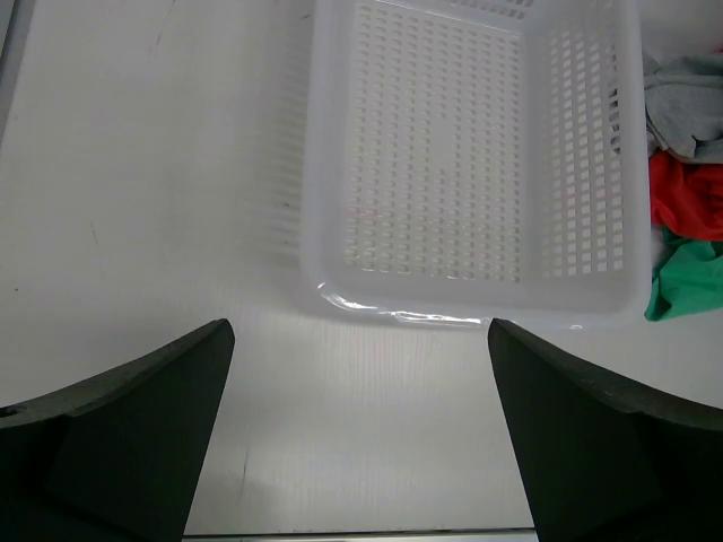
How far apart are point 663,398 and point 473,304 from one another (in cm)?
21.3

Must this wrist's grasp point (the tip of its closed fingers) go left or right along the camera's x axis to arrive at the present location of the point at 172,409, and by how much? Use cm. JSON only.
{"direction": "left", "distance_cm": 4.4}

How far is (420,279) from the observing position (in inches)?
15.39

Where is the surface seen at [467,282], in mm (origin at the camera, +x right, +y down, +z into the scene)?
(93, 4, 402)

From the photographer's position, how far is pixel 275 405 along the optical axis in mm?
353

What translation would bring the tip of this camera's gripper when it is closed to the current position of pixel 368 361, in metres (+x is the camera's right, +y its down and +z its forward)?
(0.005, 0.054, 0.226)

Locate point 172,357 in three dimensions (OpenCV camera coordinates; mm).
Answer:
(-46, 19, 107)

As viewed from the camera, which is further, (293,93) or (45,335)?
(293,93)

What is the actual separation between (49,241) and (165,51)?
7.17 inches

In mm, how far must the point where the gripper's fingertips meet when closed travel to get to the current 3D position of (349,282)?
226

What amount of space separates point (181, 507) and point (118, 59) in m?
0.38

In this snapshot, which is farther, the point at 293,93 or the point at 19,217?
the point at 293,93

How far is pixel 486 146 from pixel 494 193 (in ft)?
0.16

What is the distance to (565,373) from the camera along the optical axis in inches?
3.77

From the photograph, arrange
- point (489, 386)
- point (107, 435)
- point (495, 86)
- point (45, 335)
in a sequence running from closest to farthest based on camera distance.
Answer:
point (107, 435), point (45, 335), point (489, 386), point (495, 86)

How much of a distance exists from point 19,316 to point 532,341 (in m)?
0.36

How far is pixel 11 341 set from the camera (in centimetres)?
31.7

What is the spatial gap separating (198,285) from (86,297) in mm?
81

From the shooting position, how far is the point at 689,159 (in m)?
0.46

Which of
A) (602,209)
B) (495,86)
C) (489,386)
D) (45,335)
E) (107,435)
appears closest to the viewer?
(107,435)

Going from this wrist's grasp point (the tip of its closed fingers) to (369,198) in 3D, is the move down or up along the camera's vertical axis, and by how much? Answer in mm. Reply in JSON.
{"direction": "up", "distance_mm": 87}

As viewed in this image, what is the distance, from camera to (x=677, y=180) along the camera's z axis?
462mm

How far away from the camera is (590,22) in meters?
0.39

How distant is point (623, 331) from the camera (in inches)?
17.32

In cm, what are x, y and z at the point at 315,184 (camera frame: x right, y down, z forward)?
(-3.1, -5.9, 27.9)

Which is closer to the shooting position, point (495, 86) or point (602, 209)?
point (602, 209)

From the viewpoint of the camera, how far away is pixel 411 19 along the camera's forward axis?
424 mm
